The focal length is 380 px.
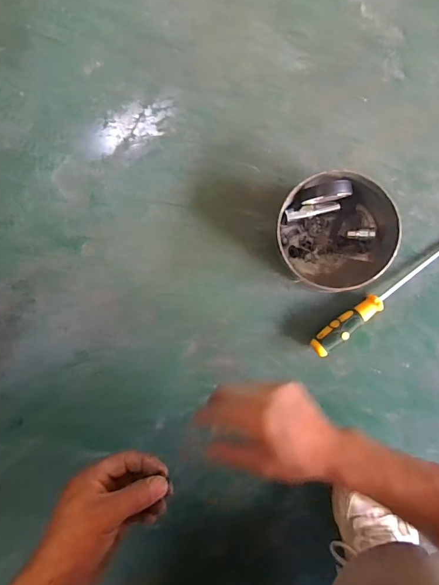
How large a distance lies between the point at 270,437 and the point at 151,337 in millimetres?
271

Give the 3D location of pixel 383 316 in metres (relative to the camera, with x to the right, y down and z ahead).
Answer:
(0.232, 0.033, 0.532)

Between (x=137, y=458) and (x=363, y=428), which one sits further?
(x=363, y=428)

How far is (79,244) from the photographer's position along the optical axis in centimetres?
57.2

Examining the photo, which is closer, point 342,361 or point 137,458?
point 137,458

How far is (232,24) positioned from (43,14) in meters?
0.289

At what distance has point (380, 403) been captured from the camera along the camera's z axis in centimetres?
53.4

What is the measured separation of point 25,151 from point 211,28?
0.337m

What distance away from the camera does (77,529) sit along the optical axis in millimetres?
325

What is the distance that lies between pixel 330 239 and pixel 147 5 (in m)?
0.450

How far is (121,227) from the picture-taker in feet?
1.854

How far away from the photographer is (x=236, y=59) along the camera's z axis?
1.890ft

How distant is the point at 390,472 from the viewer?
0.336 meters

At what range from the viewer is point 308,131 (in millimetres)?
557

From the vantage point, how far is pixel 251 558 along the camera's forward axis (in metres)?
0.546

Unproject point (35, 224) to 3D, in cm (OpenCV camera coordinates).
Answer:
(-26.9, -10.0, 57.5)

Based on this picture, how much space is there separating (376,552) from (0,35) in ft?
2.570

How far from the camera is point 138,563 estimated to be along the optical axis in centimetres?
55.1

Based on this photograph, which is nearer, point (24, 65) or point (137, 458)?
point (137, 458)

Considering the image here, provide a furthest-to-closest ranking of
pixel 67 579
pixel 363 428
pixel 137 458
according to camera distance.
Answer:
pixel 363 428 → pixel 137 458 → pixel 67 579

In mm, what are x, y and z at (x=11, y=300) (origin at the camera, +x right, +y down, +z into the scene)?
(-301, 12, 569)

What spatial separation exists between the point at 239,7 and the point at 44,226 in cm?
44.4

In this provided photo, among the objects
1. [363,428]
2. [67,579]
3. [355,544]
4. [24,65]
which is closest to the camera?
[67,579]
